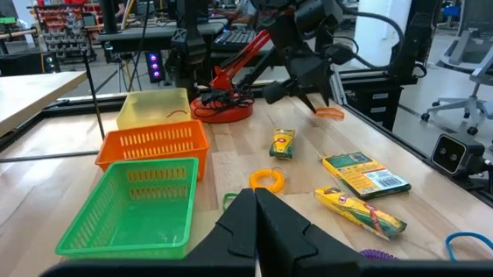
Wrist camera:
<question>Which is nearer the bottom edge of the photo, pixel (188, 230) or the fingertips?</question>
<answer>Pixel (188, 230).</answer>
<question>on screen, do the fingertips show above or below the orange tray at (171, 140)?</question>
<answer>Below.</answer>
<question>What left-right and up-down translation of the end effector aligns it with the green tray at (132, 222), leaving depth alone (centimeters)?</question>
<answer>12.9 centimetres left, 14.6 centimetres down.</answer>
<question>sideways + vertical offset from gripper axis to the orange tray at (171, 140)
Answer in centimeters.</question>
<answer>10.9 centimetres left, 9.4 centimetres down.</answer>
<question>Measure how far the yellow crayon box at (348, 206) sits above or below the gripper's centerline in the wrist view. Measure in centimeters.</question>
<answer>11.3 centimetres down.</answer>
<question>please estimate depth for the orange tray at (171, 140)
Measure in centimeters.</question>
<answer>About 47.8 centimetres.</answer>
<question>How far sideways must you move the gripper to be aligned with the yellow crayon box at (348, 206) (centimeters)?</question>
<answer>12.2 centimetres right.</answer>
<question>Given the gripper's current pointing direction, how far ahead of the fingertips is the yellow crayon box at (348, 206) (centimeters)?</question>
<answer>About 18.0 centimetres.</answer>
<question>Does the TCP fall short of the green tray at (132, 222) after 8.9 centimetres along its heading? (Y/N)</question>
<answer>Y.</answer>
